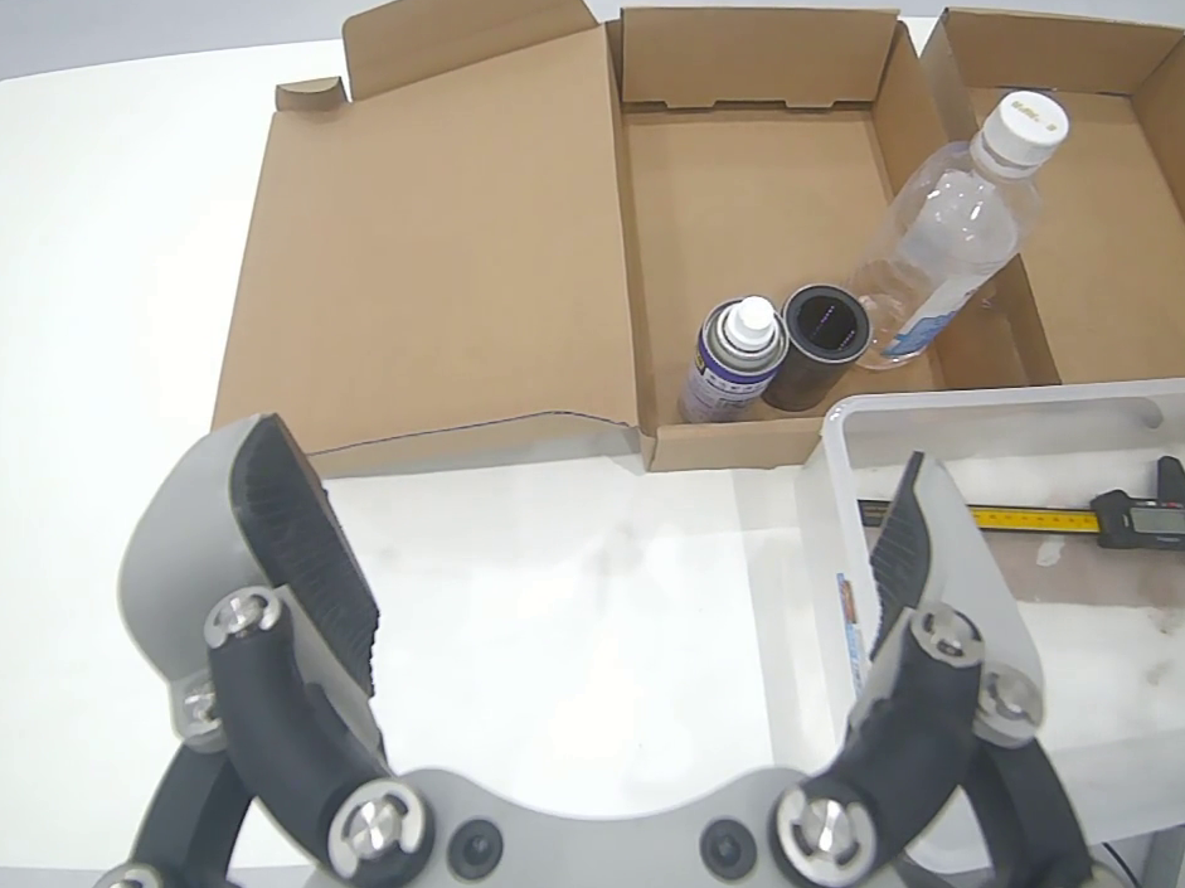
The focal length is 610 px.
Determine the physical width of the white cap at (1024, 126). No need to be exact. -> about 3 cm
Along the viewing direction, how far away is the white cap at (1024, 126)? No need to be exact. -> about 24 cm
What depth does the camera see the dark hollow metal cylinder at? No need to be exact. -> about 34 cm
